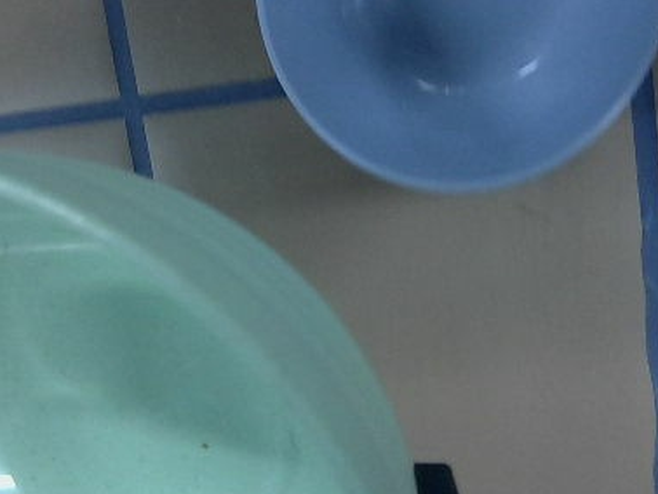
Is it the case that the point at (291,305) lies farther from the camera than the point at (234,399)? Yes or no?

No

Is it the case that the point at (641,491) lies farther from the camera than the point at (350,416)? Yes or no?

Yes

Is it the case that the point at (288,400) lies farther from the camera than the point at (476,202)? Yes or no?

No

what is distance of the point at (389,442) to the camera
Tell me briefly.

About 14.2 cm from the camera.

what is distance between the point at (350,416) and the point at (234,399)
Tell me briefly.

Roughly 7.5 cm.

